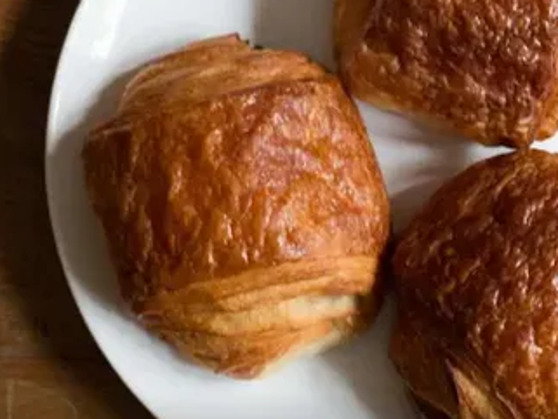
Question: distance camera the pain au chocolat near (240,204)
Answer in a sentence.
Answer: It's 63.5cm away.

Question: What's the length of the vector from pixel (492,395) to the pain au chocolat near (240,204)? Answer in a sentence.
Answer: They're about 10.8cm apart.

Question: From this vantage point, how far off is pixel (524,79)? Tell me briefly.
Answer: Roughly 64.5cm from the viewpoint.

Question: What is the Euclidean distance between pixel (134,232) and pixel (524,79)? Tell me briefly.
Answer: Estimated: 14.3cm.

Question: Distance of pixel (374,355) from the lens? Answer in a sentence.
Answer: That's 68.2cm.

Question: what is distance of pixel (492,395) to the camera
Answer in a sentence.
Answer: That's 64.1cm.

